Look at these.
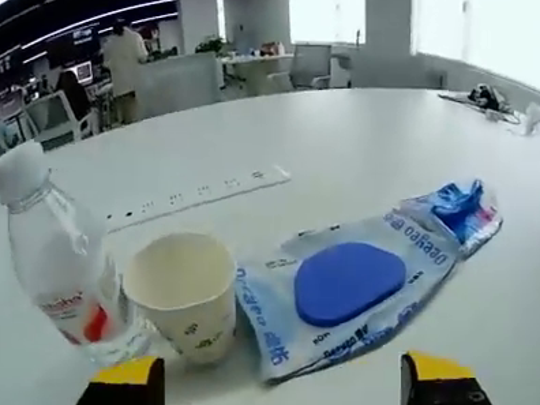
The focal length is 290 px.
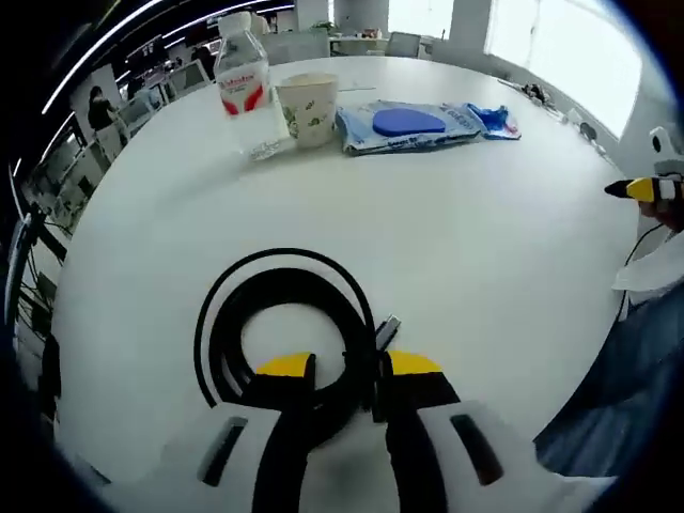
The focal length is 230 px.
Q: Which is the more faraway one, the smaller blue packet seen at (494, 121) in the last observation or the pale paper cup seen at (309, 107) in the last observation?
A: the smaller blue packet
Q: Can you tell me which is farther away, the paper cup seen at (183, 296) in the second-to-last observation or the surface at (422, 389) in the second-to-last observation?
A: the paper cup seen at (183, 296) in the second-to-last observation
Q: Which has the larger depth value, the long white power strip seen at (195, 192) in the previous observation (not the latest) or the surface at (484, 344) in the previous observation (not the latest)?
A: the long white power strip seen at (195, 192) in the previous observation (not the latest)
